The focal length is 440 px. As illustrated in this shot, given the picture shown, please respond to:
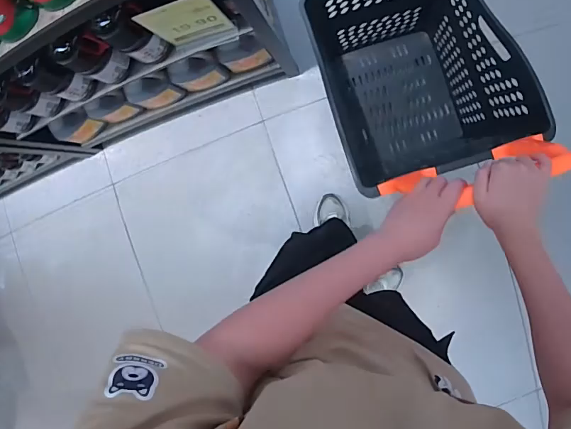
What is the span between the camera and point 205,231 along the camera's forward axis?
4.869 ft

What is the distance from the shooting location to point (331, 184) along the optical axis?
1.372 metres

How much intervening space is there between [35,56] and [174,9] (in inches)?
12.37

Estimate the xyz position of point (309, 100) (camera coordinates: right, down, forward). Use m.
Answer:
(0.076, -0.373, 1.399)

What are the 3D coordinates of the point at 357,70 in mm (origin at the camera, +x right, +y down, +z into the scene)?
(219, -441, 1278)

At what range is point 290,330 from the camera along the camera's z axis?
398mm

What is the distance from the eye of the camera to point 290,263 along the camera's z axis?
823mm

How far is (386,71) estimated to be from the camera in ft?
4.181

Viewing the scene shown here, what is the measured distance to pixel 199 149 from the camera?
1.491 meters

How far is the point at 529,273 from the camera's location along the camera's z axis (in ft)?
1.326

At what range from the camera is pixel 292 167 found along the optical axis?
1406 mm

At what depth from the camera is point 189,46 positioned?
0.926 meters

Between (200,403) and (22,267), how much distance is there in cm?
183.7

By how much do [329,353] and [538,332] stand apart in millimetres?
227

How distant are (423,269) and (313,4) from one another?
2.837 feet

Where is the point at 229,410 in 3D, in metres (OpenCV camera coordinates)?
(-0.042, 0.142, 0.293)
